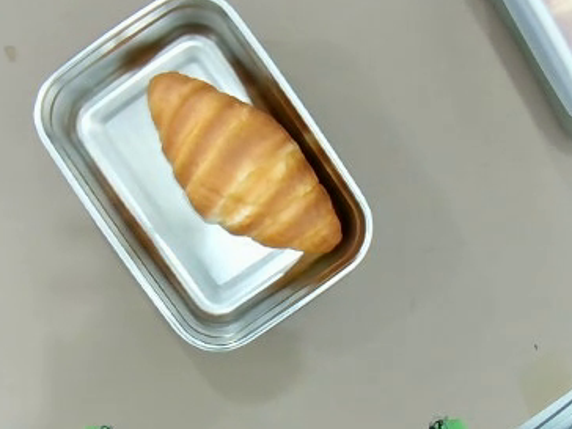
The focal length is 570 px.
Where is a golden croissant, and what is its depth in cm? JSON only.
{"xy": [242, 170], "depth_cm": 31.0}
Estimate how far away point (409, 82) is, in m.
0.354
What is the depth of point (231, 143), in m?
0.309
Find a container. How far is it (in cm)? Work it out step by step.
Pixel: (220, 288)
Edge pixels: (107, 33), (300, 307)
Apparent size = √((300 − 107)² + (307 − 33)²) = 335 px
True size ≈ 19.3 cm
Depth = focal length × true size / apparent size = 570 × 19.3 / 335 = 32.8 cm
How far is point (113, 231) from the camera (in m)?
0.329
